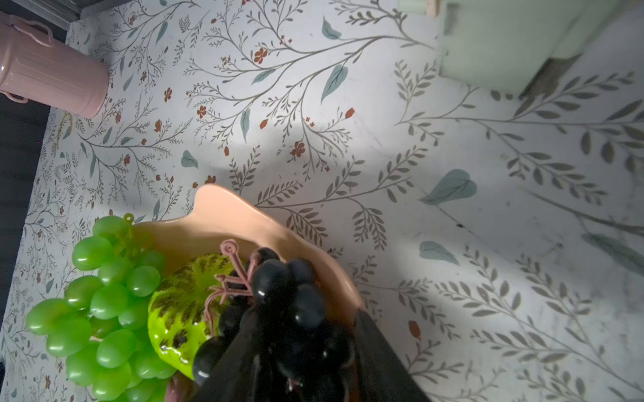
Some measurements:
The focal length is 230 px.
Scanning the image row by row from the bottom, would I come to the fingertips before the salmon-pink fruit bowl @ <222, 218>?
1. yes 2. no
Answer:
1
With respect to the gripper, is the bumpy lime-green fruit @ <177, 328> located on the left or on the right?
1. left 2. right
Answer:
1
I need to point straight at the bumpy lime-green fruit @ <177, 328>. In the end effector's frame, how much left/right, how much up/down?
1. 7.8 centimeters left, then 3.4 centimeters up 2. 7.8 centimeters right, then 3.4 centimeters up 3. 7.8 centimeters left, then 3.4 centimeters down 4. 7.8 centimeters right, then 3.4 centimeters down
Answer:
3
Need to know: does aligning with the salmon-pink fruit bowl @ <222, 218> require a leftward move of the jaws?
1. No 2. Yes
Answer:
2
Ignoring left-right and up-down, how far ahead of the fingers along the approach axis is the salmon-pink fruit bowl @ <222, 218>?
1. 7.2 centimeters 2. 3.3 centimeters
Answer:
1
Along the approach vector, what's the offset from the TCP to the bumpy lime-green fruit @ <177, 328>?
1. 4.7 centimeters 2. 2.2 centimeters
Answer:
2
